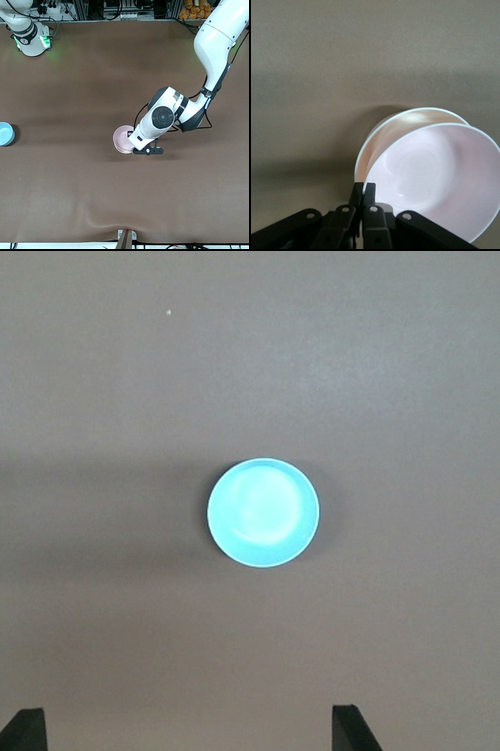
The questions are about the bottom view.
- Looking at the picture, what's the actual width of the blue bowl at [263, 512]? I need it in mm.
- 127mm.
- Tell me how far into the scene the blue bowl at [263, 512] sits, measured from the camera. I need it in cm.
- 56.6cm.
